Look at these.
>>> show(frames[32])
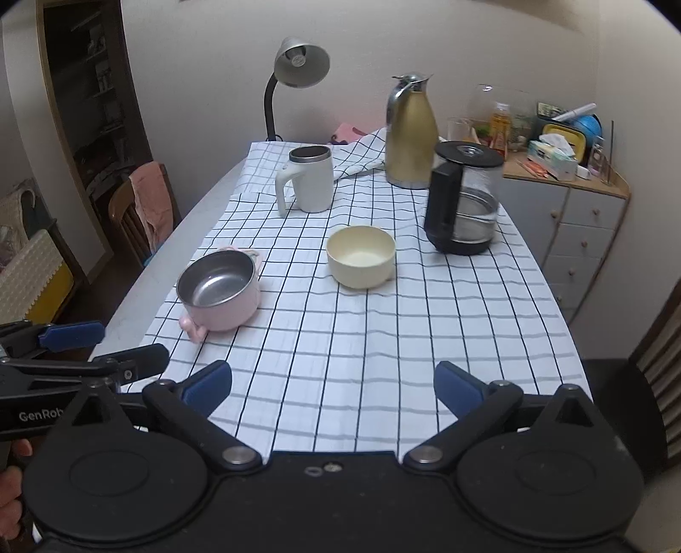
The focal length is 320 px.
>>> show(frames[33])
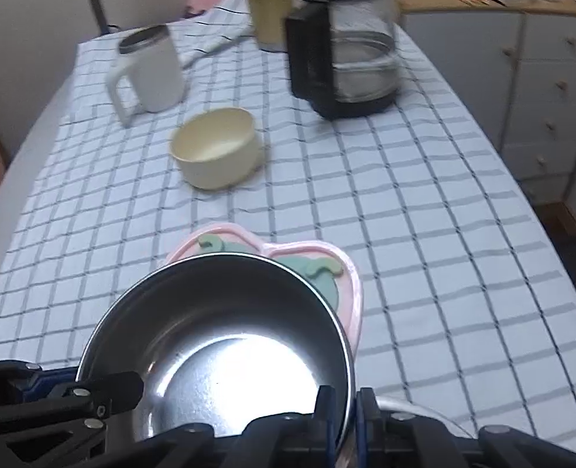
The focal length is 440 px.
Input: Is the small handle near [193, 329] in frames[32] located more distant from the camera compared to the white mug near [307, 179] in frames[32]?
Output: No.
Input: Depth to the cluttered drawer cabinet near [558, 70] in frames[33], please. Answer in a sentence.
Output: The camera is separated from the cluttered drawer cabinet near [558, 70] in frames[33] by 0.887 metres.
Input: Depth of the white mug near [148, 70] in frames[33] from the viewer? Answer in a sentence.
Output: The camera is separated from the white mug near [148, 70] in frames[33] by 0.629 metres.
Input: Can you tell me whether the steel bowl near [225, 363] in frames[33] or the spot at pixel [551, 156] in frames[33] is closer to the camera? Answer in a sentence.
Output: Comparing the steel bowl near [225, 363] in frames[33] with the spot at pixel [551, 156] in frames[33], the nearer to the camera is the steel bowl near [225, 363] in frames[33].
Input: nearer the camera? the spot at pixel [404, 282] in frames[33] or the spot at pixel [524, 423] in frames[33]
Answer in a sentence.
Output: Looking at the spot at pixel [404, 282] in frames[33] and the spot at pixel [524, 423] in frames[33], the camera sits closer to the spot at pixel [524, 423] in frames[33].
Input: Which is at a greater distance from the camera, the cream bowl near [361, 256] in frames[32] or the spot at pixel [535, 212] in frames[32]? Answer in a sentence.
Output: Comparing the spot at pixel [535, 212] in frames[32] and the cream bowl near [361, 256] in frames[32], the more distant object is the spot at pixel [535, 212] in frames[32].
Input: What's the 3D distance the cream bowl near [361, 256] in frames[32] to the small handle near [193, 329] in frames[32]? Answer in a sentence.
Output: The segment joining the cream bowl near [361, 256] in frames[32] and the small handle near [193, 329] in frames[32] has a length of 0.298 metres.
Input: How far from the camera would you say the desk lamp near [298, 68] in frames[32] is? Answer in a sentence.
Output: The camera's distance to the desk lamp near [298, 68] in frames[32] comes out to 0.653 metres.
